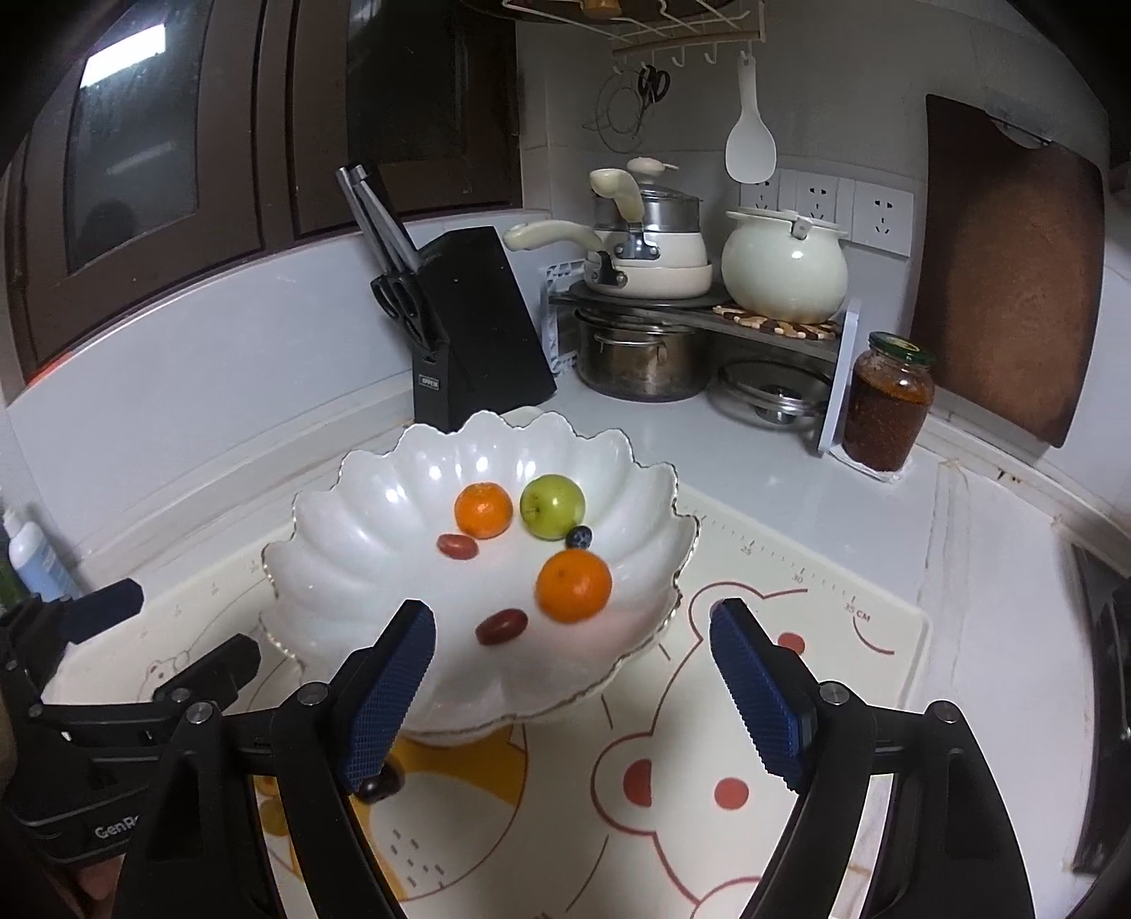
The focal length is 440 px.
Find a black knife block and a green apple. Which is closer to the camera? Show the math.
Black knife block: at (481, 340), depth ≈ 44.4 cm
Green apple: at (552, 506), depth ≈ 31.3 cm
Depths: 31.3 < 44.4
Closer to the camera: green apple
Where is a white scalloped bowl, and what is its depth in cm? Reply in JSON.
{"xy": [354, 552], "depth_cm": 30.8}
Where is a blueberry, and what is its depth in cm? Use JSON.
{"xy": [580, 538], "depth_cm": 31.3}
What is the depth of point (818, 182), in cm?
40.6
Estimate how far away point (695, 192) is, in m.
0.537
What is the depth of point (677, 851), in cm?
15.4
